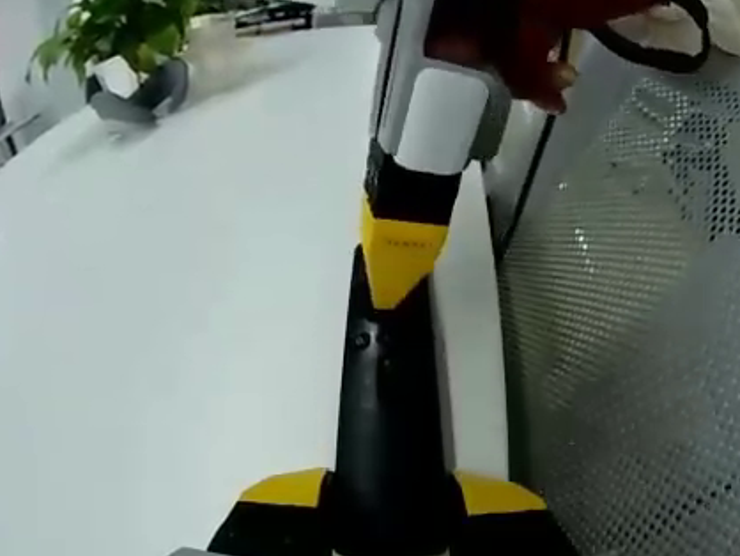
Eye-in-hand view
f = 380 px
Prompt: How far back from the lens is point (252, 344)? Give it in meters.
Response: 0.172 m

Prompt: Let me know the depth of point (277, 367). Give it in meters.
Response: 0.162 m

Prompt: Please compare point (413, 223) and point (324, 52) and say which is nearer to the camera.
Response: point (413, 223)

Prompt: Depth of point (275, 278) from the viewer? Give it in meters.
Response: 0.205 m

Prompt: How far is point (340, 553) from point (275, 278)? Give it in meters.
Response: 0.145 m

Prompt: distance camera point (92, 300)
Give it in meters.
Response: 0.201 m

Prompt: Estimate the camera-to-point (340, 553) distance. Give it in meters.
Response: 0.100 m

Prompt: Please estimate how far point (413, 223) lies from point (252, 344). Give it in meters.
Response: 0.100 m

